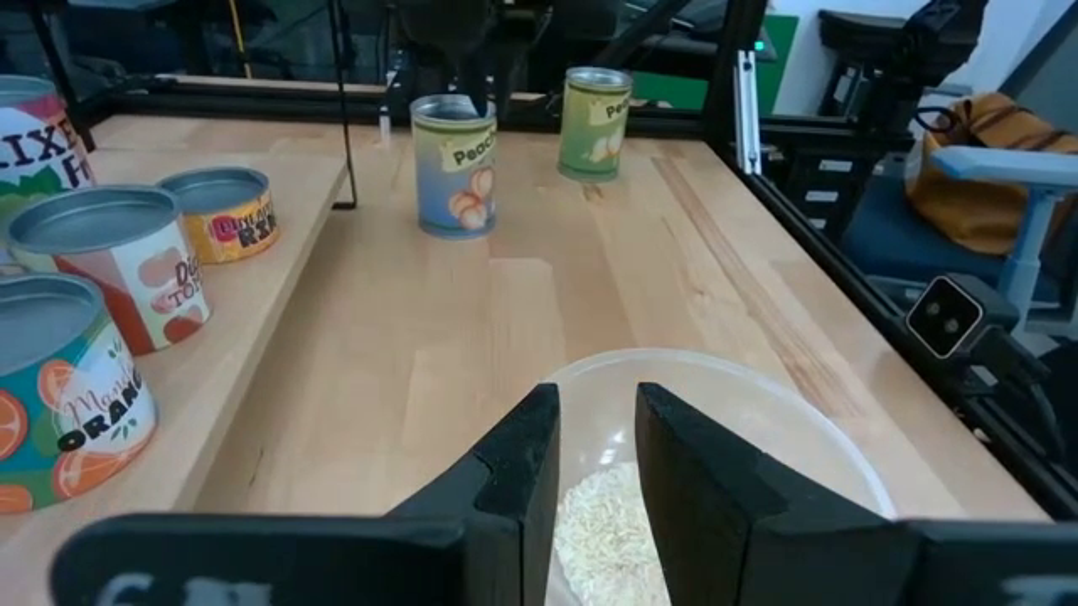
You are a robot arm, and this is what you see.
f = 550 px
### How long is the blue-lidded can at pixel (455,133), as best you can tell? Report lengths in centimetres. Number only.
11.3

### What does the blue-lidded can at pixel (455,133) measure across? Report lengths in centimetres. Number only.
5.9

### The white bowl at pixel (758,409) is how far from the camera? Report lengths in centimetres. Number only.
26.6

